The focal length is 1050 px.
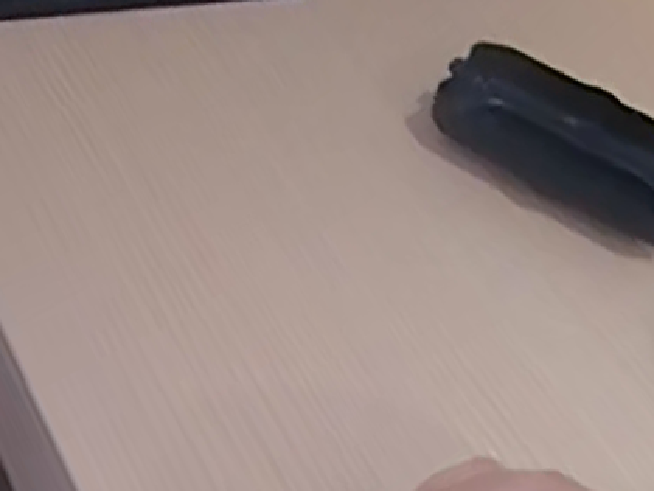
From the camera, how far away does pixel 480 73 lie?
0.45m

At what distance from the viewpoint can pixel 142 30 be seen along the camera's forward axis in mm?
466

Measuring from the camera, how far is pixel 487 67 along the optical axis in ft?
1.49

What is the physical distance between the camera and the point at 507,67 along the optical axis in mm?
457

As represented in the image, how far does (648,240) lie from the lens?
17.00 inches

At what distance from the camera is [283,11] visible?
482 mm

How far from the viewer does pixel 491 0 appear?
0.52 metres
